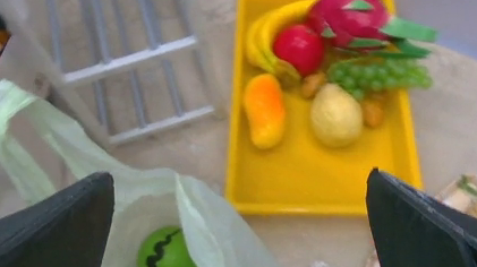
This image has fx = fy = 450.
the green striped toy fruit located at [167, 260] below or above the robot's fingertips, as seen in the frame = below
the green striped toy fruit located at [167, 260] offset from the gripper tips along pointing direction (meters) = 0.112
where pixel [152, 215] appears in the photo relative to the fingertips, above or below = below
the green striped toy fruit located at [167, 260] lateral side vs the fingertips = left
